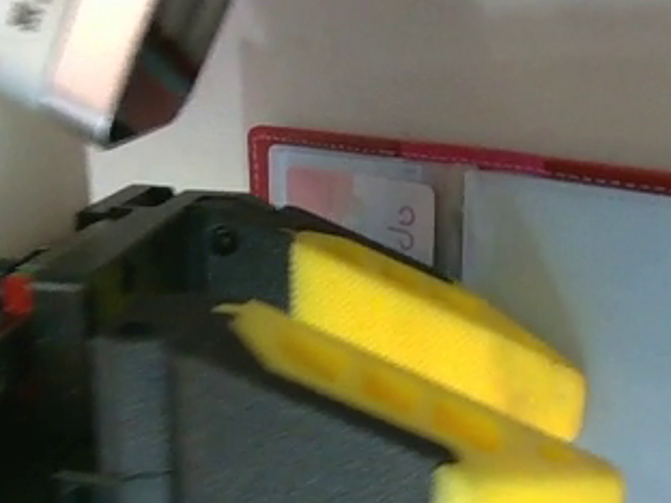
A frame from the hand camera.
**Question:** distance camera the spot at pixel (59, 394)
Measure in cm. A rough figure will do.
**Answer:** 12

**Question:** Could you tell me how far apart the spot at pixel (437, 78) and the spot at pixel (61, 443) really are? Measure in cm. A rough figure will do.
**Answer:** 12

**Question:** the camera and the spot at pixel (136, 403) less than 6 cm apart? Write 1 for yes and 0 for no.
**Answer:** 0

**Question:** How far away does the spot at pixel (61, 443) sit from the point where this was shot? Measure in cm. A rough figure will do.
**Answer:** 12

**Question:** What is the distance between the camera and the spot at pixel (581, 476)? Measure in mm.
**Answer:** 117

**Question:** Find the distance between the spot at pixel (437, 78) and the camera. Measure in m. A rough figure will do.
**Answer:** 0.19

